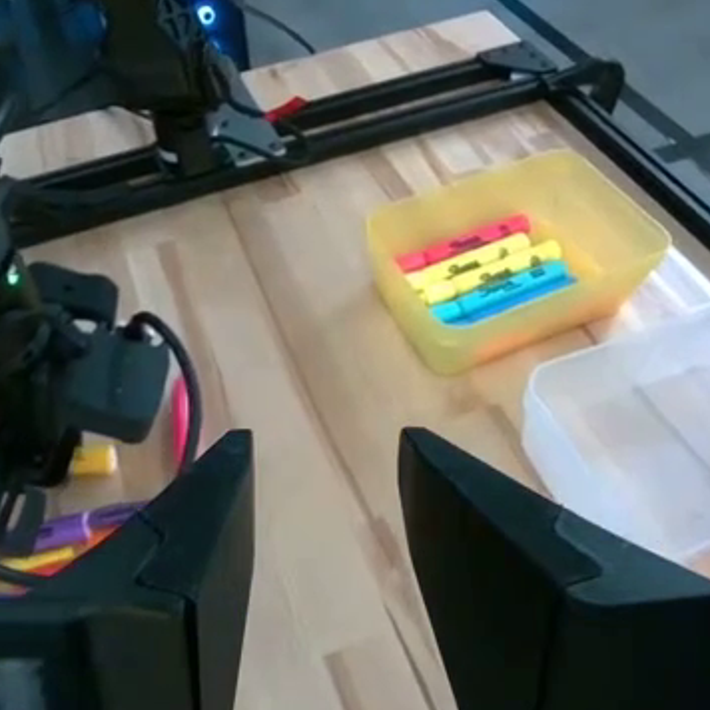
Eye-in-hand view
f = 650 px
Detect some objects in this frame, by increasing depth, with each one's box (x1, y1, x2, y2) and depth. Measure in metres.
1. yellow plastic container: [367, 150, 670, 375], 0.490 m
2. blue marker: [431, 261, 574, 325], 0.496 m
3. yellow marker: [419, 241, 562, 305], 0.498 m
4. yellow marker: [405, 233, 531, 289], 0.505 m
5. red marker: [395, 213, 531, 273], 0.534 m

